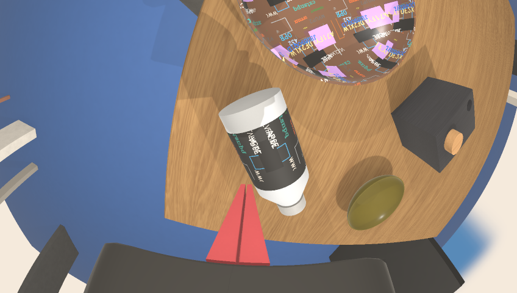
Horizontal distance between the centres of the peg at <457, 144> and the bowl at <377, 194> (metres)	0.12
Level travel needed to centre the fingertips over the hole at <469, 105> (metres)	0.24
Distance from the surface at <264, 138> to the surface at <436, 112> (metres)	0.18
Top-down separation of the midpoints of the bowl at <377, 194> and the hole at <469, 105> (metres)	0.17
